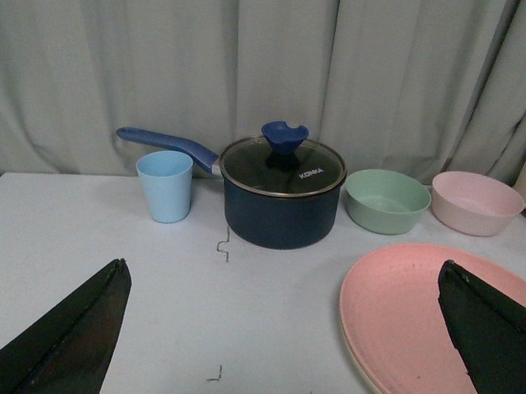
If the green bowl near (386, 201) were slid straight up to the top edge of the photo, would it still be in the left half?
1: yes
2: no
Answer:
2
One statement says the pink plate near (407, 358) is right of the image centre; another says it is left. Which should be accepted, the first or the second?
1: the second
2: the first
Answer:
2
